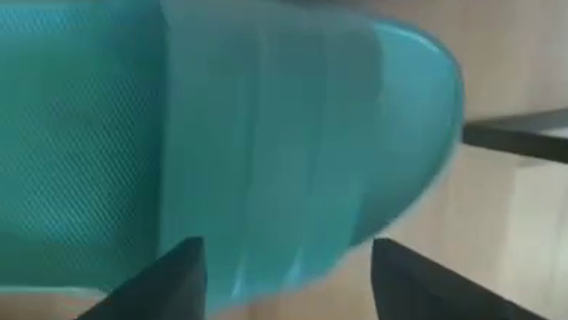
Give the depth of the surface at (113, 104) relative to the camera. 14.4 cm.
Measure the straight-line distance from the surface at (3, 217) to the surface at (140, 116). 5.2 cm.
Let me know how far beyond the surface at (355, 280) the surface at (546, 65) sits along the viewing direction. 3.6 cm.
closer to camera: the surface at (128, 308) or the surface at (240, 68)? The surface at (128, 308).
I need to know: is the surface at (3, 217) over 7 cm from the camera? Yes.
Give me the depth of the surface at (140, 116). 14.5 cm.
